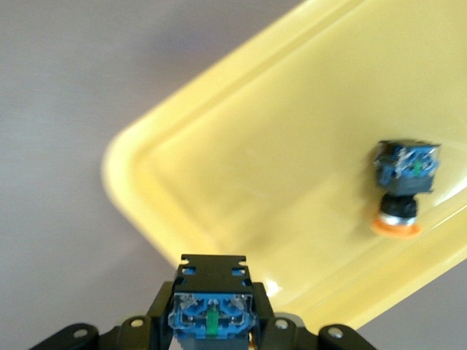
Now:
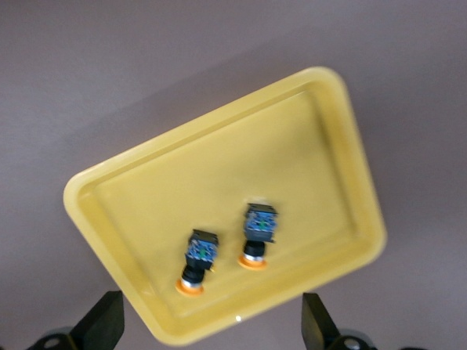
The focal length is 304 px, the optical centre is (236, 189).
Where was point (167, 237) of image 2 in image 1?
[266, 214]
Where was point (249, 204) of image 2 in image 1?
[383, 143]
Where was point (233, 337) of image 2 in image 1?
[360, 331]
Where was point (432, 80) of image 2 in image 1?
out of view
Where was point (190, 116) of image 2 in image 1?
[290, 3]
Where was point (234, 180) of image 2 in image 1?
[361, 107]
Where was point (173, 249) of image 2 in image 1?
[276, 230]
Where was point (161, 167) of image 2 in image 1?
[249, 102]
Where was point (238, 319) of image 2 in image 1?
[379, 310]
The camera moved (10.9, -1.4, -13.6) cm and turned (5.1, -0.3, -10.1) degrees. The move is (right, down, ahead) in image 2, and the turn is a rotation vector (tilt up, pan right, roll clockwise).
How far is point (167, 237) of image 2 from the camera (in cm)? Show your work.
In image 1: (266, 214)
Lens distortion: small
Corrected for the turn = (266, 214) rotated by (-5.1, 0.3, 10.1) degrees = (261, 247)
Parallax in x = 261 - 167 = 94 px
Pixels from centre = 261 - 236 = 25 px
Depth = (focal length * move right - pixels from centre * move ahead) / parallax = (304 * 10.9 - 25 * (-13.6)) / 94 = (3313.6 - (-340)) / 94 = 3653.6 / 94 = 38.9 cm
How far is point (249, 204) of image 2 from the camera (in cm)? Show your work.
In image 1: (383, 143)
Lens distortion: small
Corrected for the turn = (383, 143) rotated by (-5.1, 0.3, 10.1) degrees = (388, 197)
Parallax in x = 388 - 249 = 139 px
Pixels from centre = 388 - 236 = 152 px
Depth = (focal length * move right - pixels from centre * move ahead) / parallax = (304 * 10.9 - 152 * (-13.6)) / 139 = (3313.6 - (-2067.2)) / 139 = 5380.8 / 139 = 38.7 cm
